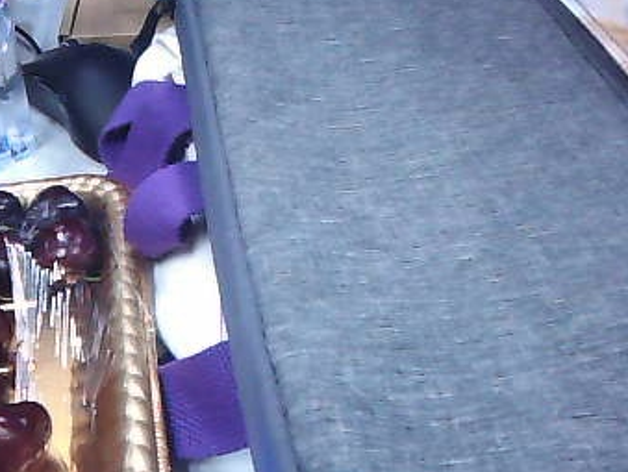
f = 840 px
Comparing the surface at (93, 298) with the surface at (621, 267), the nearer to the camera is the surface at (621, 267).
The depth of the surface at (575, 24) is 36.6cm.
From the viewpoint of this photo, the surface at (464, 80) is 33.7cm away.
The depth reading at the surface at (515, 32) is 36.8cm.
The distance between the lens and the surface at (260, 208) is 27.1cm.
